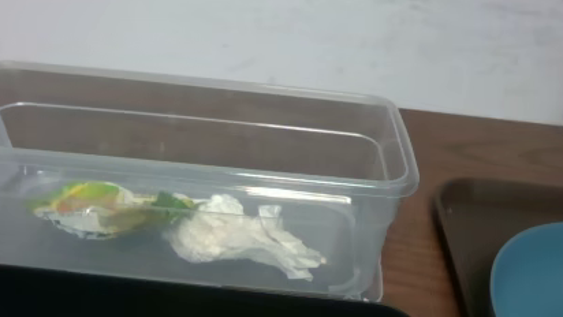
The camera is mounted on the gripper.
How far does the camera sit from the spot at pixel 448,278, in centimeters? Tell me briefly.
Approximately 32.2cm.
I wonder if the spot at pixel 172,138 is further away from the camera than the spot at pixel 343,48.
No
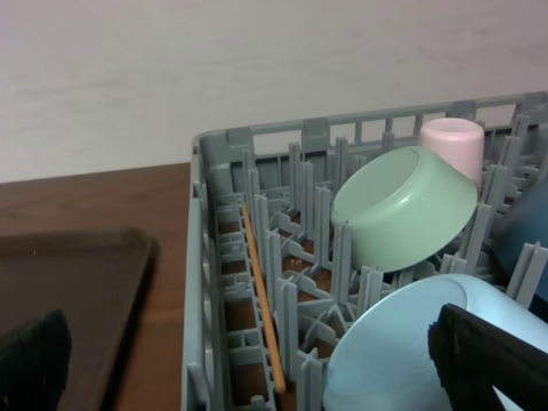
How far does the camera sit from the spot at pixel 365,51, in centimeters? Tell me briefly.
Approximately 56.3cm.
I wonder if the spot at pixel 26,198 is further away from the camera than the spot at pixel 348,215.
Yes
